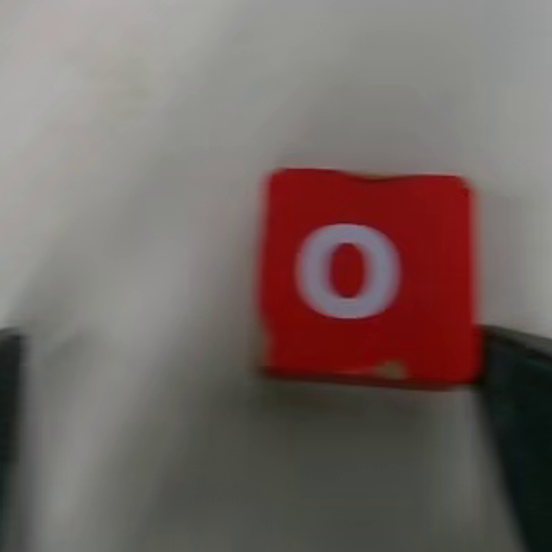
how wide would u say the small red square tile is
3.0 centimeters.

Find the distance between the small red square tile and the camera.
9.8 centimeters.

